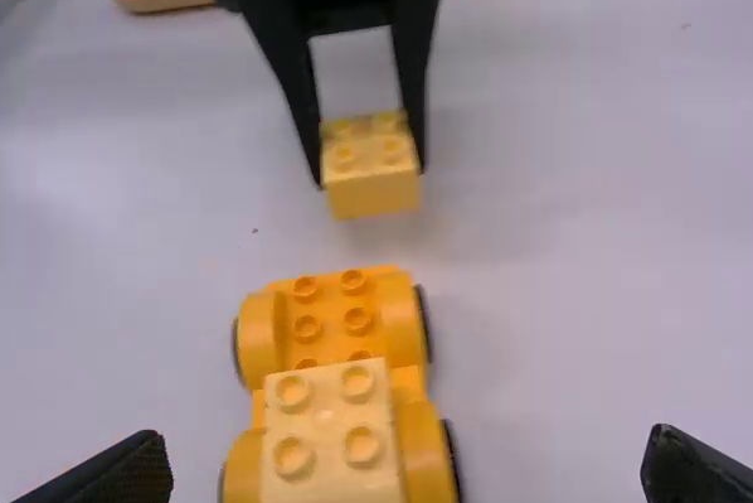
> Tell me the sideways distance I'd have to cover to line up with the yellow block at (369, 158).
Lining my fingers up with the yellow block at (369, 158) takes a sideways move of 12 mm left.
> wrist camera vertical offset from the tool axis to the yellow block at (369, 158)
In tool coordinates, the vertical delta from the gripper's pointing axis to the yellow block at (369, 158) is 33 mm up.
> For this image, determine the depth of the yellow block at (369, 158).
Seen from the camera, the yellow block at (369, 158) lies at a depth of 174 mm.
